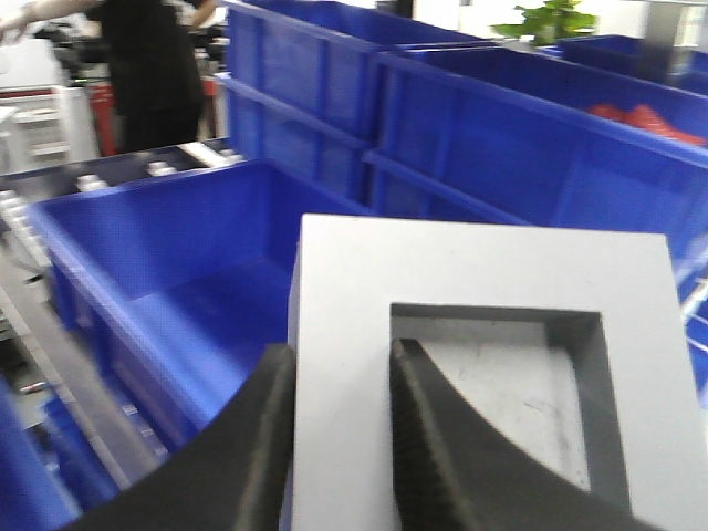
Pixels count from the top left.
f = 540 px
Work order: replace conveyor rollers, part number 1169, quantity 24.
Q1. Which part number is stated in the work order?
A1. The part number stated is 1169.

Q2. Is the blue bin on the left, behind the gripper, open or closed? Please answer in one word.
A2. Open

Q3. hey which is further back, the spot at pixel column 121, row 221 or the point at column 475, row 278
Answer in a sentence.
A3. In terms of distance to the camera, between the spot at pixel column 121, row 221 and the point at column 475, row 278 the larger belongs to the spot at pixel column 121, row 221.

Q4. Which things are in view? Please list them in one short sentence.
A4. In view are dark gripper fingers, a pale gray frame-like object, blue bins, metal rails, some red items, green leaves and part of a person.

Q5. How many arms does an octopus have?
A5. An octopus has eight arms.

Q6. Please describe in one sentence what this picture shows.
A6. A dark two-fingered gripper is positioned at a pale gray, frame-like object, with several blue bins and a partly visible person in dark clothing in the background.

